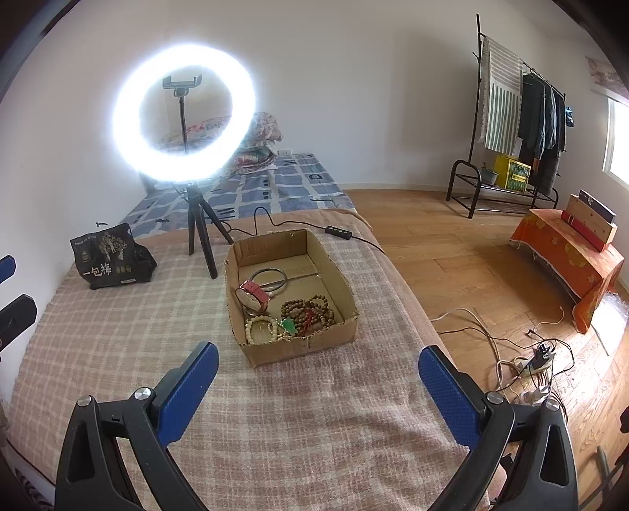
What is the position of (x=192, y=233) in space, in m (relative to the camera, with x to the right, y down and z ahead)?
(-0.296, -0.095, 0.519)

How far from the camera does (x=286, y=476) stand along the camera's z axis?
0.20 m

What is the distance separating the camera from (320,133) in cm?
153.5

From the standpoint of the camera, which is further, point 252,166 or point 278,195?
point 252,166

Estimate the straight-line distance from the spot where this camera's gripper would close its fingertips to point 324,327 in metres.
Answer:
0.22

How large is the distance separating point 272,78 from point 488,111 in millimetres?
1533

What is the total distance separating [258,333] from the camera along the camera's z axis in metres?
0.36

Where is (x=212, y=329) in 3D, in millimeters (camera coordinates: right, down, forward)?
(-174, 95, 373)

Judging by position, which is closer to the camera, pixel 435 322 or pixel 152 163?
pixel 152 163

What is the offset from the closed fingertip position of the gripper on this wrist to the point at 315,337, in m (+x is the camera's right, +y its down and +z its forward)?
(-0.002, 0.046, 0.172)

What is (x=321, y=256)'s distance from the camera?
45.1 cm

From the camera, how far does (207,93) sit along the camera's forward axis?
1157 millimetres

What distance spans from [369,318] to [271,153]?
1060 millimetres

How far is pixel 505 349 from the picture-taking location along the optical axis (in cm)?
66.0

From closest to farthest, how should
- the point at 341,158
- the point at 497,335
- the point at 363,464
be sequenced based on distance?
the point at 363,464, the point at 497,335, the point at 341,158

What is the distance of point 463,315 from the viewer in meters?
0.81

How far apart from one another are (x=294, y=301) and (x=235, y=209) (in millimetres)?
525

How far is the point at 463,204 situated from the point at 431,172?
0.45m

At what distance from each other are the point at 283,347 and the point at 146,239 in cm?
63.2

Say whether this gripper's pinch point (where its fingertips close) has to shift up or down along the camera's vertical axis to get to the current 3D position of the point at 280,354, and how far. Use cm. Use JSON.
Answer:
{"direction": "down", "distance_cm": 7.1}

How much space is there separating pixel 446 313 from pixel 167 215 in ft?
3.67

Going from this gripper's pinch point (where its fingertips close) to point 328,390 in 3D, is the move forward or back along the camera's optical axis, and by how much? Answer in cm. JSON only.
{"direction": "forward", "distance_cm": 16.6}

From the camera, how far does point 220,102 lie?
48.03 inches

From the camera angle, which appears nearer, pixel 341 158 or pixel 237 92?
pixel 237 92

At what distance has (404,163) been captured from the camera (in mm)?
1747

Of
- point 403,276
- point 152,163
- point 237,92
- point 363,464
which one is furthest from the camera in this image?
point 403,276

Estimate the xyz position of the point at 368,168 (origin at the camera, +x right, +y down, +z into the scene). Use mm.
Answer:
(414, -822, 1755)
